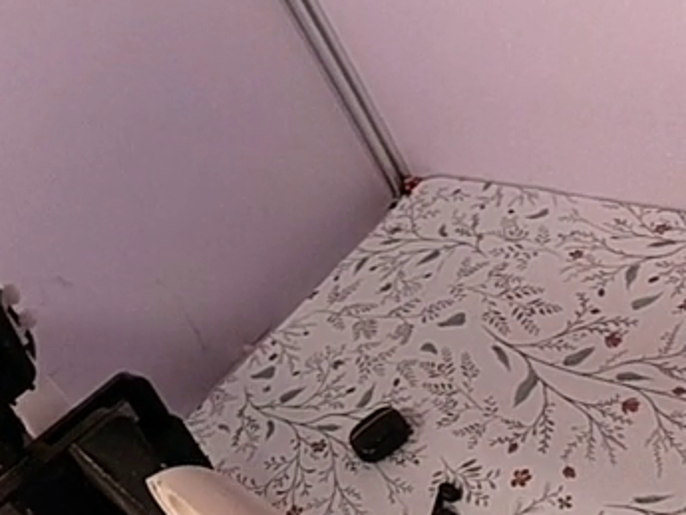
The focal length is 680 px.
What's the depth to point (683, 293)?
55.8 cm.
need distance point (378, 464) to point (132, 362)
35.0 cm.
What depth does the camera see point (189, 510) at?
14.0 cm.
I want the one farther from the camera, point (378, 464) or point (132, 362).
Point (132, 362).
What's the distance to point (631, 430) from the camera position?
48.6 cm.
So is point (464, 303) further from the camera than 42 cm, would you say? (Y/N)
Y.
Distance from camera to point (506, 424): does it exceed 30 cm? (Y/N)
Y.
